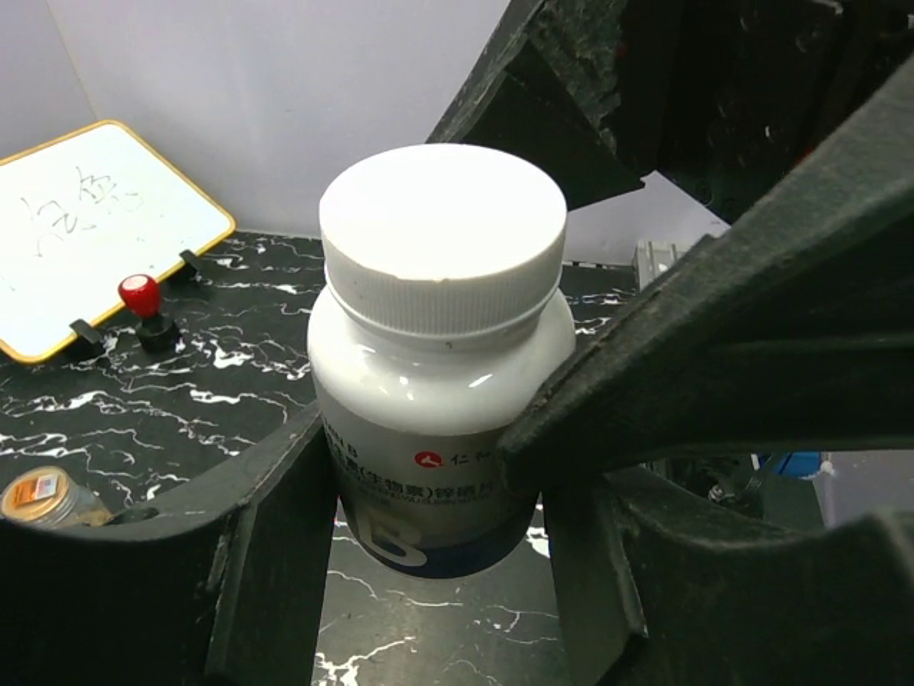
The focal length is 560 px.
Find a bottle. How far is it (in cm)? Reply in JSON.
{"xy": [439, 327], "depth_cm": 8.0}
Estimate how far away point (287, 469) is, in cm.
9.8
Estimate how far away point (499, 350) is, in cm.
8.7
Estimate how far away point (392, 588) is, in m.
0.40
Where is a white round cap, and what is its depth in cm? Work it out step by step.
Pixel: (443, 235)
Edges: (323, 241), (563, 241)
Size in the image = 563 - 323 = 240 px
Actual size ≈ 3.5 cm
Distance = focal length * actual size / size in the image = 560 * 3.5 / 240 = 8.2 cm
